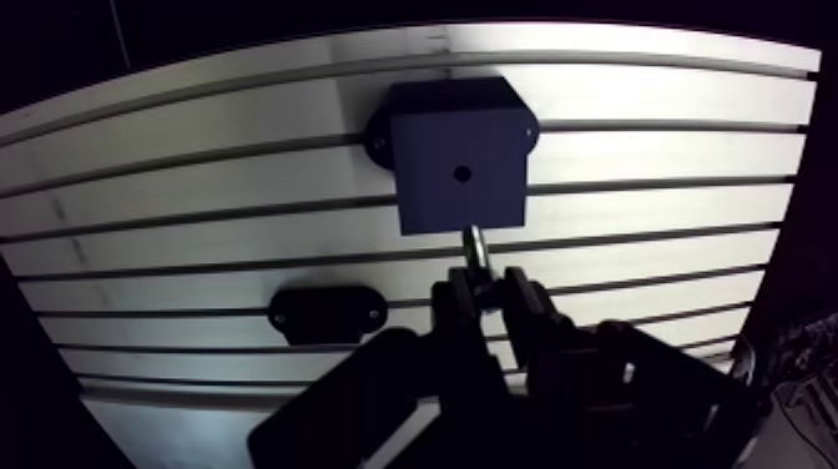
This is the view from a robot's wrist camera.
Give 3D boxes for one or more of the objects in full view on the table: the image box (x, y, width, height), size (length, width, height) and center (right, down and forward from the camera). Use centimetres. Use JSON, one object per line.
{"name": "dark blue box", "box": [383, 77, 156, 157], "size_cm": [9.0, 7.6, 7.0], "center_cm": [3.1, -5.5, 29.1]}

